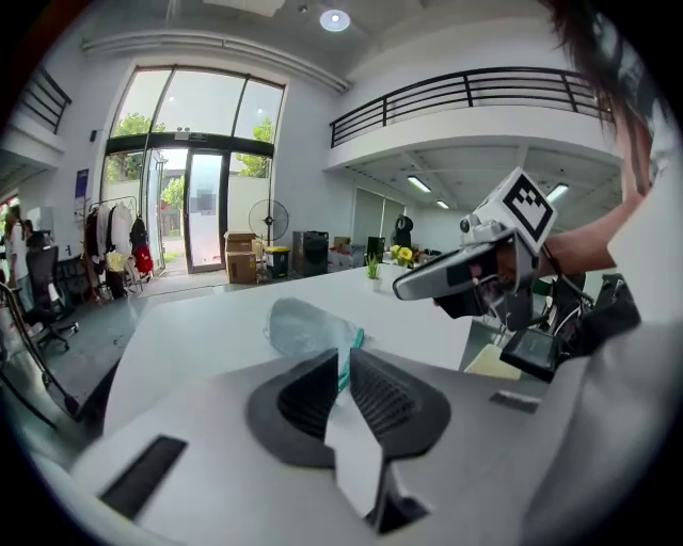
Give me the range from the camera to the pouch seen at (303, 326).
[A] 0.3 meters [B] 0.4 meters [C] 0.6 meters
A
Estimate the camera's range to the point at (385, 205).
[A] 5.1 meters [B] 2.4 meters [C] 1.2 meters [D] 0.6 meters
A
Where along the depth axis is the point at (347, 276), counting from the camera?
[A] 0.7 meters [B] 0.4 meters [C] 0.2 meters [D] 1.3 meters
A
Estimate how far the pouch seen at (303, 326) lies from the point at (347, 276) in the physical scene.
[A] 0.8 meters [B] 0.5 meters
B
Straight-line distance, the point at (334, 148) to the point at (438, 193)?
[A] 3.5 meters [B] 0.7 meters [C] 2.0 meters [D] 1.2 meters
A
